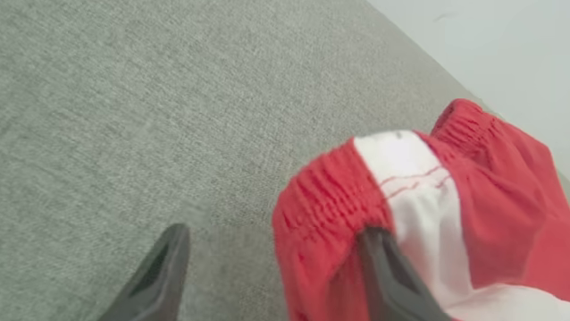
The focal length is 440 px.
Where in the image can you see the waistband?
[321,193]

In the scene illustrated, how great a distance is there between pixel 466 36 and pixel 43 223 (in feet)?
2.00

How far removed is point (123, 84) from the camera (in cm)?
16.1

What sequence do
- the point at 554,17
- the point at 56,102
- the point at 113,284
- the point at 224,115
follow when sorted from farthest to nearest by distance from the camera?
the point at 554,17
the point at 224,115
the point at 56,102
the point at 113,284

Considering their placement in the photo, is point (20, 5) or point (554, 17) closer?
point (20, 5)

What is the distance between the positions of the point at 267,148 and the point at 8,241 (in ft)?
0.34

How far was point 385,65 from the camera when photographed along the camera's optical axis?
0.31m

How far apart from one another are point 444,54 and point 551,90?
165mm

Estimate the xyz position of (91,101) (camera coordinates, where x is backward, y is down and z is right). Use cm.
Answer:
(-15.0, -2.0, -6.6)

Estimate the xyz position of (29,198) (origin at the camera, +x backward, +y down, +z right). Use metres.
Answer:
(-0.122, 0.011, -0.074)

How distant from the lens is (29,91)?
0.457ft

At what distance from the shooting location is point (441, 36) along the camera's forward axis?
24.32 inches

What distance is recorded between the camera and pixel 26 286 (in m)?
0.11

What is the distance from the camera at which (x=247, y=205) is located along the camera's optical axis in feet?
0.54

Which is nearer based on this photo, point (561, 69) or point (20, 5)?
point (20, 5)

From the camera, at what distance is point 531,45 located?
0.61 metres

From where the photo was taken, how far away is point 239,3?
9.44 inches

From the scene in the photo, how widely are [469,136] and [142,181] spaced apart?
0.15 meters
